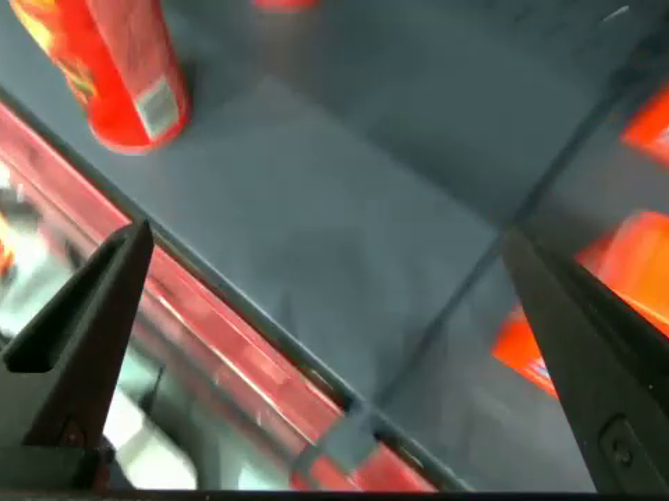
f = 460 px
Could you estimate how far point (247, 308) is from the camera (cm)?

The camera is 25.8 centimetres from point (247, 308).

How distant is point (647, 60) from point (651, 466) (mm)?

Close to 381 millimetres.

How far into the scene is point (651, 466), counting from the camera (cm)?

Maybe 7.4 centimetres.

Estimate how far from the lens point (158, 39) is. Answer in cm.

About 24.1 centimetres from the camera.

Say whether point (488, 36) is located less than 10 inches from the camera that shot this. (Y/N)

N

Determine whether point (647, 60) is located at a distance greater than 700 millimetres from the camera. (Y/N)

N

